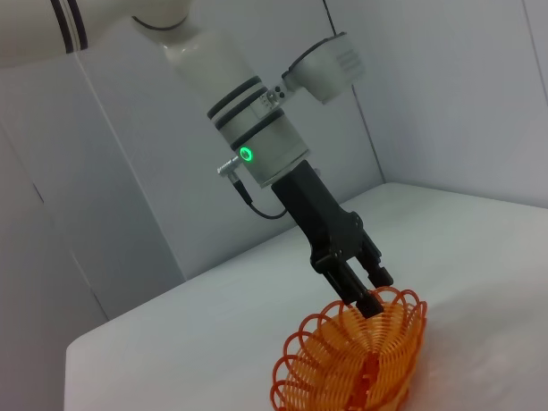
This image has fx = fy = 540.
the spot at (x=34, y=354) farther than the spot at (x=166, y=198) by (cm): 29.8
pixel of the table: (x=184, y=358)
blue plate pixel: No blue plate in this image
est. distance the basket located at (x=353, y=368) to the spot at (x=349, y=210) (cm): 46.4
